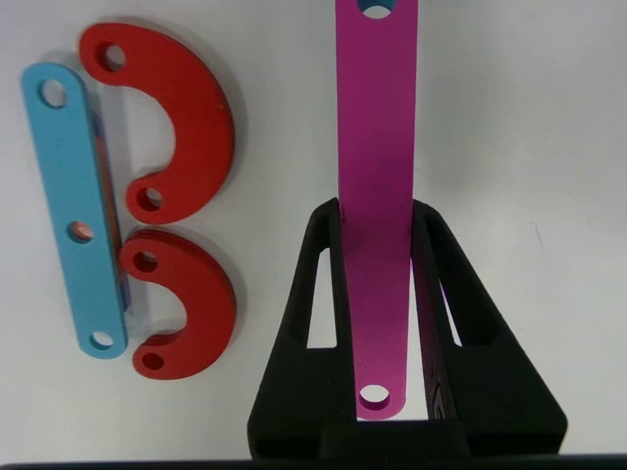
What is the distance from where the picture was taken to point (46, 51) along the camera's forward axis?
0.505ft

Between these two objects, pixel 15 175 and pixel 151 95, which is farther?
pixel 15 175

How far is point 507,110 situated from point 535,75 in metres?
0.01

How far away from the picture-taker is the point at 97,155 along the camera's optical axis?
15.7 centimetres

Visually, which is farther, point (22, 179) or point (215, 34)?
point (22, 179)

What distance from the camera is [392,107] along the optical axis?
109 mm

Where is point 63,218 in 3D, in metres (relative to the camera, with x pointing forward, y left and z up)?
(0.164, 0.093, 0.006)

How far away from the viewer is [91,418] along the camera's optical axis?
0.22m

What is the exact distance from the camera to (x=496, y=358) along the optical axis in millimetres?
75

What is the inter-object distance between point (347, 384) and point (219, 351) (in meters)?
0.13

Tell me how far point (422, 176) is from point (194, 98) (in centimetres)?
8.8

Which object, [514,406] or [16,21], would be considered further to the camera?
[16,21]

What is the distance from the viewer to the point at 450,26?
0.466 feet

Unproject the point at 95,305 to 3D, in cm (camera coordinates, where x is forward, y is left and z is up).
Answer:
(17.9, 8.9, -2.9)

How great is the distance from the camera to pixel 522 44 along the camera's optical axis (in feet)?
0.47

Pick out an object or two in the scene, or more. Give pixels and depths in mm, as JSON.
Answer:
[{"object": "pink strip", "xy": [375, 130], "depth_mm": 111}, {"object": "blue strip", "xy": [76, 216], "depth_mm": 163}]

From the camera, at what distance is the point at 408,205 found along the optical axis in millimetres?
117

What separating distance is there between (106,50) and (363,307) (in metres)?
0.12
